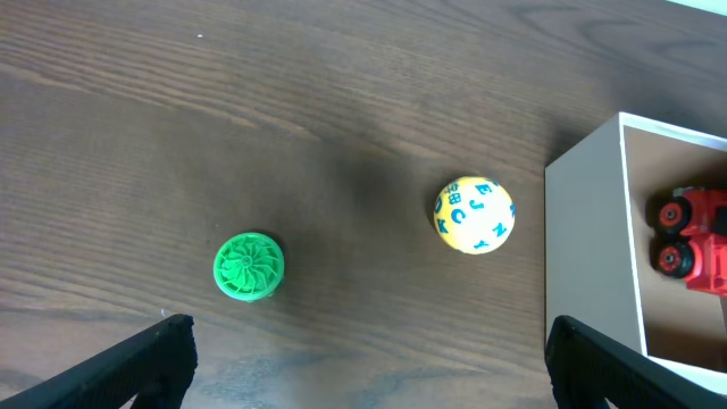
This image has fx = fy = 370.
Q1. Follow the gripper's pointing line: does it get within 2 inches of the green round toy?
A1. no

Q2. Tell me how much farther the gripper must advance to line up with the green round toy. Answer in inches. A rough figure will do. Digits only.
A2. 6

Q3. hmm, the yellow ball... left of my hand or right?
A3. right

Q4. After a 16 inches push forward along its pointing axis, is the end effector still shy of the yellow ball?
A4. no

